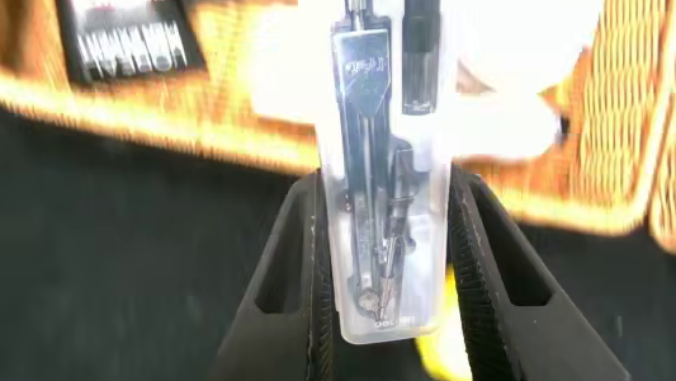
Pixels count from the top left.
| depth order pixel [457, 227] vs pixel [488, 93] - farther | pixel [488, 93] |
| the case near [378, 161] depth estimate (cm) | 10.3 |
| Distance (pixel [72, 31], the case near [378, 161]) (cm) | 21.5 |
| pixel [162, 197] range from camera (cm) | 25.9 |
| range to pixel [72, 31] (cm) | 22.8 |
